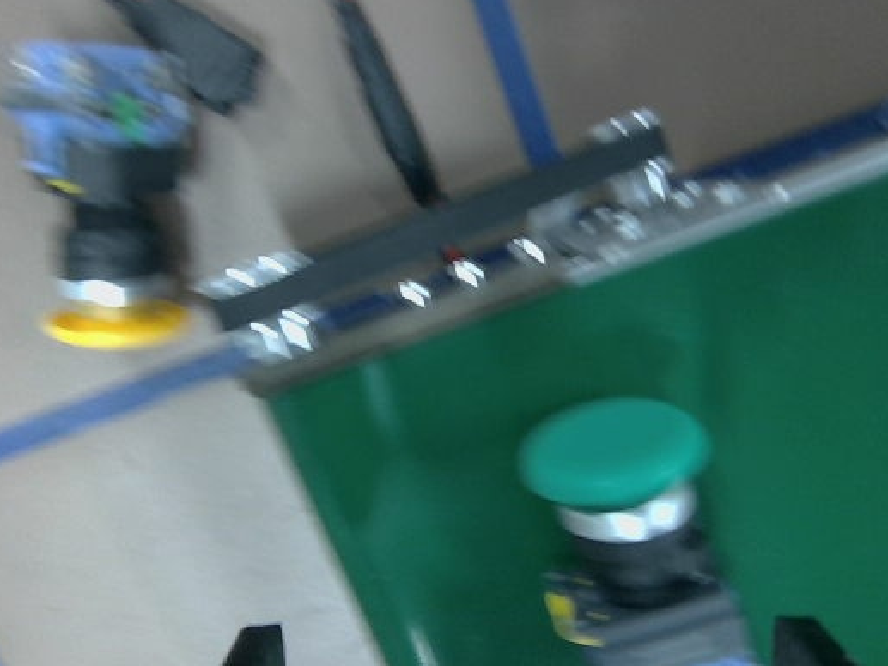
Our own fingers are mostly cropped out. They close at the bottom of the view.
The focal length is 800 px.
Operator question: how far should I jog the arm left/right and up/down to center on the green button?
Answer:
right by 21 mm, up by 31 mm
How far in the gripper's pointing direction does the green button lie beyond the fingertips?
Answer:
27 mm
